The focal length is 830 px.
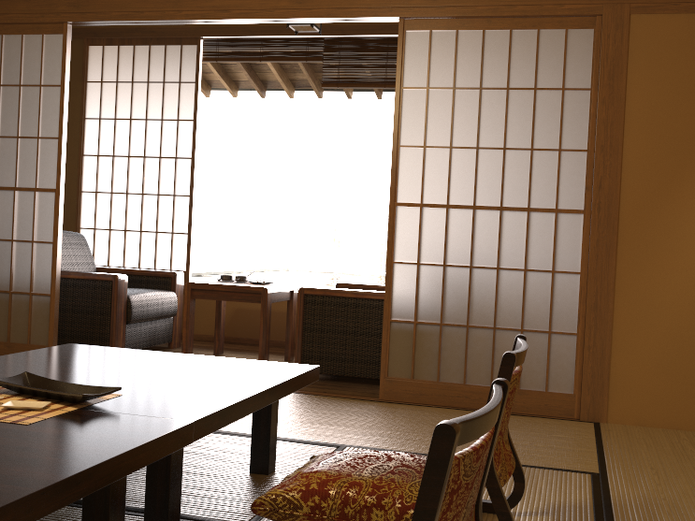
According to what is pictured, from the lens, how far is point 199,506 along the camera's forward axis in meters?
2.45

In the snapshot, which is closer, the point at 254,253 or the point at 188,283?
the point at 188,283

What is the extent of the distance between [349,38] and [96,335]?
2752 millimetres

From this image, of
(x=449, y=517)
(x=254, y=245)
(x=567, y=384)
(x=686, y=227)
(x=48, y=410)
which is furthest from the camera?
(x=254, y=245)

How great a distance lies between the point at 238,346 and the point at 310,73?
2.75 m

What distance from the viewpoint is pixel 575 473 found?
2.99 meters

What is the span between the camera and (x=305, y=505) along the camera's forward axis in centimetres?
216

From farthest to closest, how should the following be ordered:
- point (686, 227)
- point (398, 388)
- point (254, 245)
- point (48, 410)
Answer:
1. point (254, 245)
2. point (398, 388)
3. point (686, 227)
4. point (48, 410)

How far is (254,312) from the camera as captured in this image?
20.3 ft

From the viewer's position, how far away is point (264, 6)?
4.34 m

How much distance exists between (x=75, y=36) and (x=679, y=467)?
5442 mm

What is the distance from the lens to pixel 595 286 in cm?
391

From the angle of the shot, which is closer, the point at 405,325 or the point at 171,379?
the point at 171,379

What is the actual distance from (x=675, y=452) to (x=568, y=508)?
1040 millimetres

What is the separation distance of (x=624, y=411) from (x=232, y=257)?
946 centimetres

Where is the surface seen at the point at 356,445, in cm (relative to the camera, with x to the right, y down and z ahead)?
(4, 73, 326)

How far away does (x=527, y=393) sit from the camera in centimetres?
402

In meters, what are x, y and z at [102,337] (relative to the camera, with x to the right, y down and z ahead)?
(-1.47, 0.46, 5.02)

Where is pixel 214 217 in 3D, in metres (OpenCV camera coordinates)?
(-2.05, -0.66, 12.88)

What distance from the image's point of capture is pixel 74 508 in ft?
7.84

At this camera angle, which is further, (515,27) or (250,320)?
(250,320)

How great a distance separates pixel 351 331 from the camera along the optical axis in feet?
15.1

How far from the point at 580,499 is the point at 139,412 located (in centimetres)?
147
